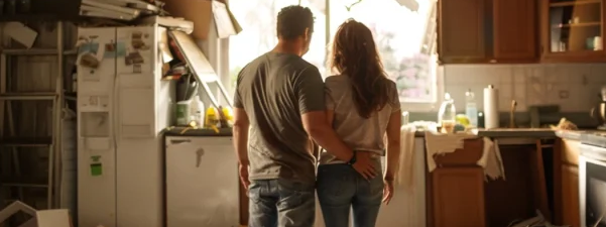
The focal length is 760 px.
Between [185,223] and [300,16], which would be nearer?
[300,16]

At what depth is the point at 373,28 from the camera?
5205 millimetres

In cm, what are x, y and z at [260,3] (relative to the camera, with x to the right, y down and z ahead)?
(-29, -76, 528)

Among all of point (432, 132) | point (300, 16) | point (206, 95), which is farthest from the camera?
point (206, 95)

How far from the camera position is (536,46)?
4729mm

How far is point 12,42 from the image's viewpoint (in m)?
5.06

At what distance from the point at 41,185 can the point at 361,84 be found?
2.89 m

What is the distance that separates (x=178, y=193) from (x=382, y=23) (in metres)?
1.77

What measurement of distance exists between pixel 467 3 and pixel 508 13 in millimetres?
264

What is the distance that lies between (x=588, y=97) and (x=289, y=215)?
9.58 ft

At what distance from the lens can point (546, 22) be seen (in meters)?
4.64

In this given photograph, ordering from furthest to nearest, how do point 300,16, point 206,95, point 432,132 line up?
point 206,95 > point 432,132 > point 300,16

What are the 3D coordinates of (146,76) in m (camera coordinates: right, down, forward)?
(-0.94, -0.23, 4.65)

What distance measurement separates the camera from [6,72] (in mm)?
5015

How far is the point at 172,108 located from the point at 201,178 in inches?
22.9

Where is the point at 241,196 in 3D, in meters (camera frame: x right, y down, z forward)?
(-0.38, 0.51, 4.69)

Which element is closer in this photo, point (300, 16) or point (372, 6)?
point (300, 16)

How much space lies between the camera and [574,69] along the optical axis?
496cm

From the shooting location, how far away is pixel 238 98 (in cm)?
299

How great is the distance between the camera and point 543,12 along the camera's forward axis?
4.65 metres

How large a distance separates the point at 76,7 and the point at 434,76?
236 cm

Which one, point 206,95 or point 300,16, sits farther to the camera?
point 206,95

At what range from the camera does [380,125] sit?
2885mm
